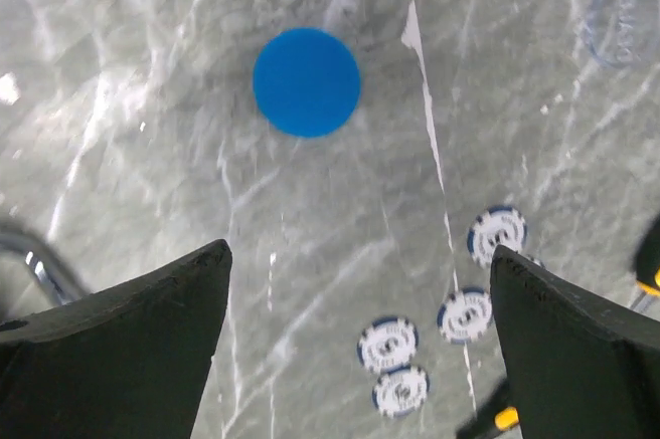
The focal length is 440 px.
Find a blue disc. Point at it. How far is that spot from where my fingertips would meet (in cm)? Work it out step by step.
Where the fingertips would meet: pixel (360, 251), depth ≈ 14.9 cm
Blue disc: pixel (306, 81), depth ≈ 20.3 cm
Forward = object depth - fingertip depth = 20.3 - 14.9 = 5.4 cm
Right of the fingertips ≈ -2.8 cm
Down from the fingertips ≈ -7.3 cm
Straight-line distance = √(forward² + right² + down²) = √(5.4² + (-2.8)² + (-7.3)²) = 9.5 cm
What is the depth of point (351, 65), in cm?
20.7
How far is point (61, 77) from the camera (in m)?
0.180
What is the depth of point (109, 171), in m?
0.197
